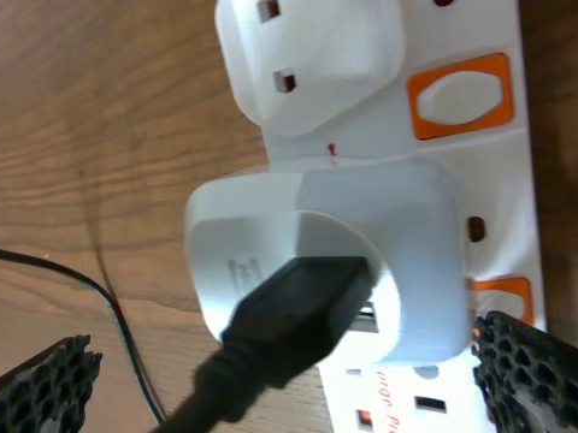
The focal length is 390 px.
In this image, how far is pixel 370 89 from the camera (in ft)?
0.306

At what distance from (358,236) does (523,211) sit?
4.8 cm

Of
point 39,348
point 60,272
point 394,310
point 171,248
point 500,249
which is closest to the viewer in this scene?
point 394,310

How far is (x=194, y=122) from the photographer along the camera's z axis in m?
0.157

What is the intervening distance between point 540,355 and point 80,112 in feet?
0.666

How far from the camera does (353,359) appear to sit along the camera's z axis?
8.2 centimetres

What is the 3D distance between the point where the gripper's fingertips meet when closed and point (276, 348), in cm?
4.6

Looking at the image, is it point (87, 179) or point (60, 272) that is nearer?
point (87, 179)

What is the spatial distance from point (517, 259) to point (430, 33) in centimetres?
5.8

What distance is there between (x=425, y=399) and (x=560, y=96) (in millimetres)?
90

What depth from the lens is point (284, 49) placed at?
9.9 cm

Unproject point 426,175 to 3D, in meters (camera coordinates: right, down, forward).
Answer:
(0.026, -0.008, 0.077)

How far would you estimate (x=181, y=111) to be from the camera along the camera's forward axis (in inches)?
6.22

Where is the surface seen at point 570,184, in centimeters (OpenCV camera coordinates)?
(7.4, -0.8, 10.6)

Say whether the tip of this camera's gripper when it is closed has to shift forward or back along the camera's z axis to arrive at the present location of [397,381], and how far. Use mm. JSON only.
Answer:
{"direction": "forward", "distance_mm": 24}

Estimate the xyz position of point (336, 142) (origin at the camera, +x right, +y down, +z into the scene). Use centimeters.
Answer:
(1.2, -1.9, 10.3)

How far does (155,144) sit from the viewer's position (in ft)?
0.560

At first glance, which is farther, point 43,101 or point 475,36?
point 43,101

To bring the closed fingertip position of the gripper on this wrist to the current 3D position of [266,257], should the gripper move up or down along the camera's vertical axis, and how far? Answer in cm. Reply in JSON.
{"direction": "up", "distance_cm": 2.6}

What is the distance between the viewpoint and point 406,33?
87mm

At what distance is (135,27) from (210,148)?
0.058m

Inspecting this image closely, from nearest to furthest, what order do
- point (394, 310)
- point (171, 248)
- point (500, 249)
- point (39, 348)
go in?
point (394, 310) → point (500, 249) → point (171, 248) → point (39, 348)

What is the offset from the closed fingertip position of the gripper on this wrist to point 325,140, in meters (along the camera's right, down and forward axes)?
(0.015, -0.055, 0.010)

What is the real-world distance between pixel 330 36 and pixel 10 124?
8.45 inches

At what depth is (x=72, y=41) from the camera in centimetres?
17.4

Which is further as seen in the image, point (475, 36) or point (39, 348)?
point (39, 348)

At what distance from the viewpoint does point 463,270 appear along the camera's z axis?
0.073 m
